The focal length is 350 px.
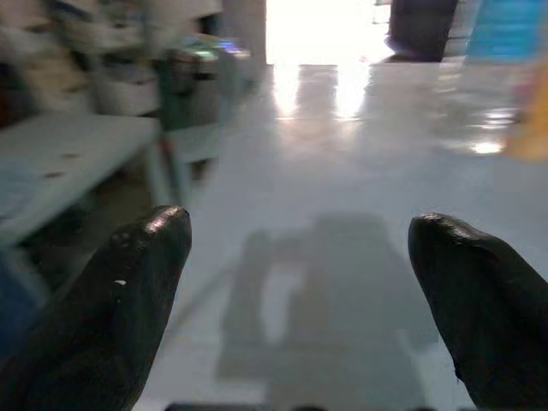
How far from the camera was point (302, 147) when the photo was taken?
1.251 feet

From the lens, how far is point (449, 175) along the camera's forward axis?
0.317 metres

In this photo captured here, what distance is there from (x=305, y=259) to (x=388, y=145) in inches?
8.00

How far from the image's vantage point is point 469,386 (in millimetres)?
75

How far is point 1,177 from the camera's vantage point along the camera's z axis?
827 mm

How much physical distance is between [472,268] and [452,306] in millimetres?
12

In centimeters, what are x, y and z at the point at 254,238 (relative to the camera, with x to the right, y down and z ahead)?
(-1.6, 2.4, 25.1)

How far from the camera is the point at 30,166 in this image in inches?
35.42

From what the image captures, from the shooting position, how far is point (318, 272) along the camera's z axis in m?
0.224

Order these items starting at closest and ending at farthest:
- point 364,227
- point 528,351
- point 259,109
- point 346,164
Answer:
point 528,351 < point 364,227 < point 346,164 < point 259,109

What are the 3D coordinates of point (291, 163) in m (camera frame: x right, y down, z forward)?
(0.014, -0.041, 0.348)

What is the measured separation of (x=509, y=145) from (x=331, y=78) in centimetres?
37.0

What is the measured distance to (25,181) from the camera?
2.743 ft

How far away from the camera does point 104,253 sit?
7.2cm

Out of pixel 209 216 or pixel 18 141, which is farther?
pixel 18 141

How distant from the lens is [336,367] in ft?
0.556

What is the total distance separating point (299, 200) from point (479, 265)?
0.223 meters

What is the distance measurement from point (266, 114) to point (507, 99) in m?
0.277

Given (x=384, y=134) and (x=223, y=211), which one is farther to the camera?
(x=384, y=134)

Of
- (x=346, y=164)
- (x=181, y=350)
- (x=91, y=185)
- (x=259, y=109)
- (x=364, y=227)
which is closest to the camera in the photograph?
(x=181, y=350)

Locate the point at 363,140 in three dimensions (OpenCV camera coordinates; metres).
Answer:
(0.097, -0.073, 0.392)

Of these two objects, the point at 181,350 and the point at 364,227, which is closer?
the point at 181,350

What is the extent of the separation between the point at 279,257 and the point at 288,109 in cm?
31.0
